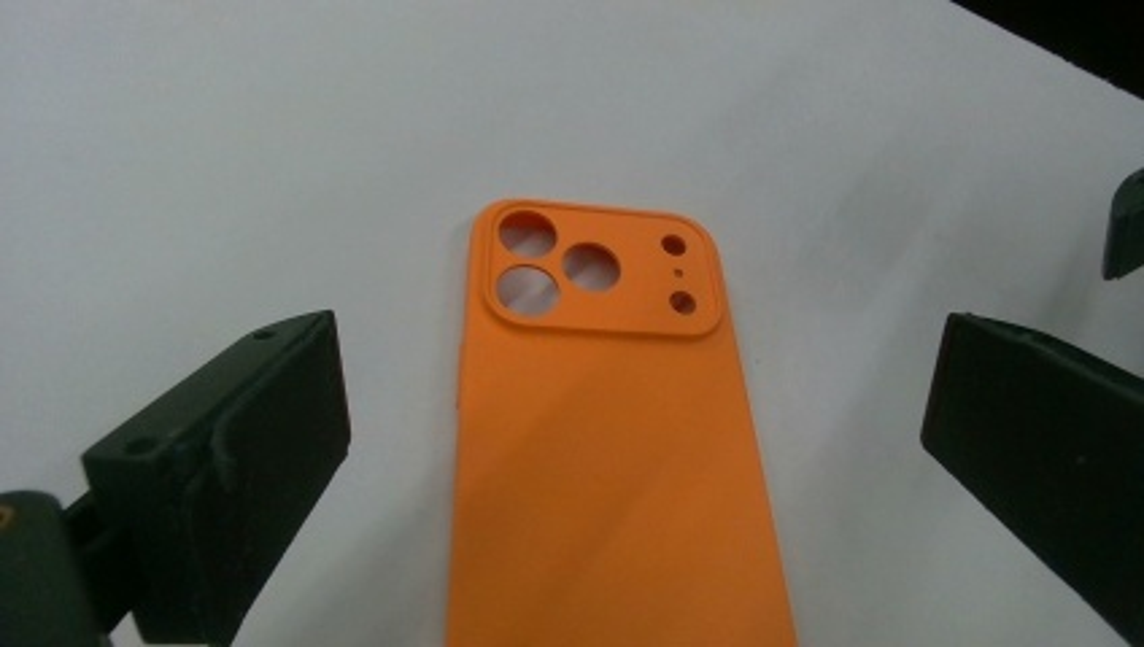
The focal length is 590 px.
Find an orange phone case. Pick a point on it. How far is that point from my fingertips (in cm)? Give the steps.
Where the fingertips would meet: at (624, 334), depth ≈ 11.2 cm
Orange phone case: at (616, 543), depth ≈ 13.1 cm
Ahead = object depth - fingertip depth = 13.1 - 11.2 = 1.9 cm
Right of the fingertips ≈ 0.0 cm
Down from the fingertips ≈ 4.7 cm
Total distance = sqrt(ahead^2 + right^2 + down^2) = sqrt(1.9^2 + 0.0^2 + 4.7^2) = 5.1 cm
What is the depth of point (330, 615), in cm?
12.3
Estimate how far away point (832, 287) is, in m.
0.195
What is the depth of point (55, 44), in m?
0.191
